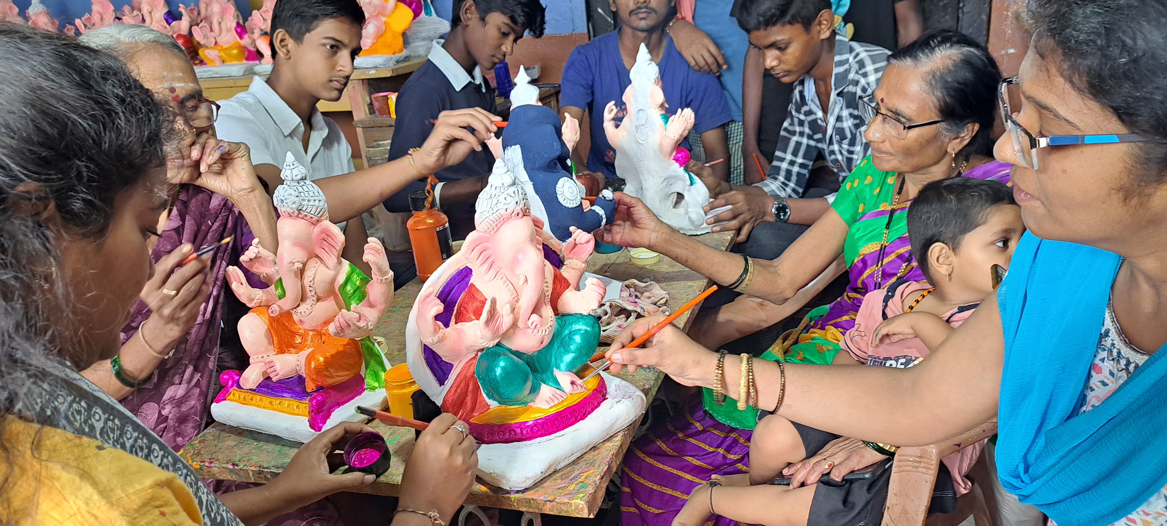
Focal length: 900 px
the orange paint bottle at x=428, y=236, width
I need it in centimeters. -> ~7.2 cm
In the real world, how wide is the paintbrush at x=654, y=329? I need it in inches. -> ~0.4 in
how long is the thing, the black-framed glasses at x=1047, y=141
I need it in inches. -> ~5.2 in
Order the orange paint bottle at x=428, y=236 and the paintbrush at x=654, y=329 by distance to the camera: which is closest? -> the paintbrush
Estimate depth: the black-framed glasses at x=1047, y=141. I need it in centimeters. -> ~78.2 cm
